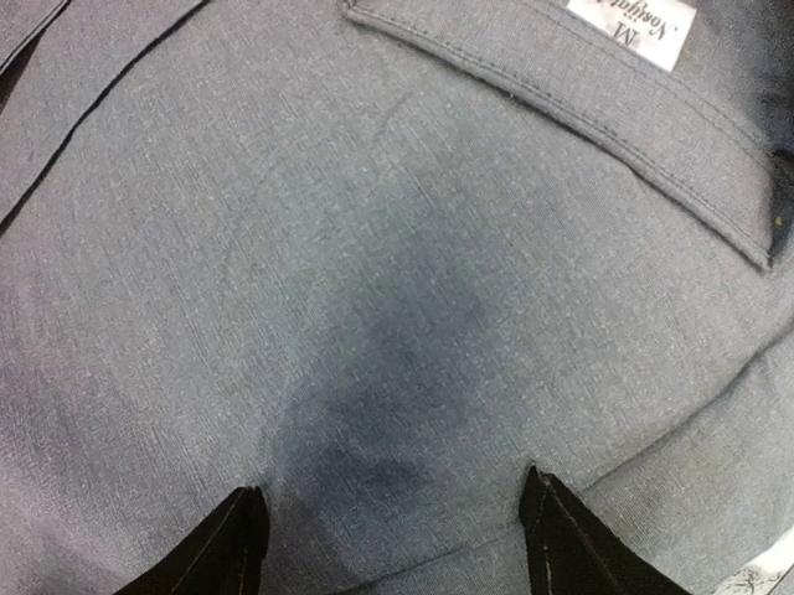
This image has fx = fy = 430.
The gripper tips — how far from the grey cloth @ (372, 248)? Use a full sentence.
The grey cloth @ (372, 248) is located 6.3 cm from the end effector's fingertips.
